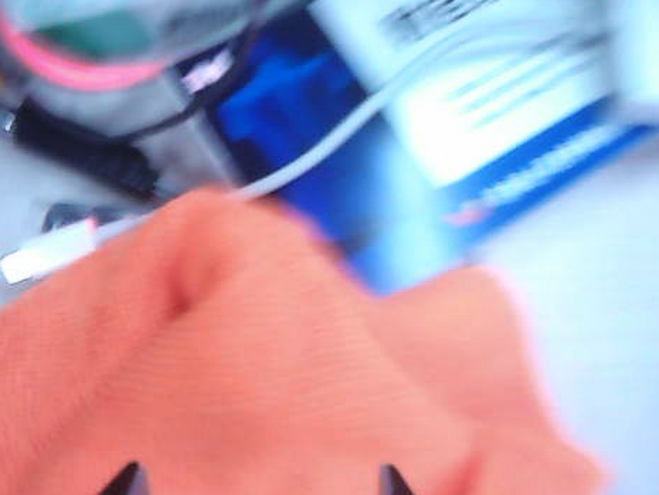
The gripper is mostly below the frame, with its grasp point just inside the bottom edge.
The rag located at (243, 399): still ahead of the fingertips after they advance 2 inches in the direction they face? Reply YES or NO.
NO

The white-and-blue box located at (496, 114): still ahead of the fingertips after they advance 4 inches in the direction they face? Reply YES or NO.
YES

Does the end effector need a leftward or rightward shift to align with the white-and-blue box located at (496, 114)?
right

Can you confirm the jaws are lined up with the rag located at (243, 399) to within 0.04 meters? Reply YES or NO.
YES

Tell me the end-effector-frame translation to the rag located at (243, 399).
0.3 inches left; 0.9 inches down; 1.4 inches forward

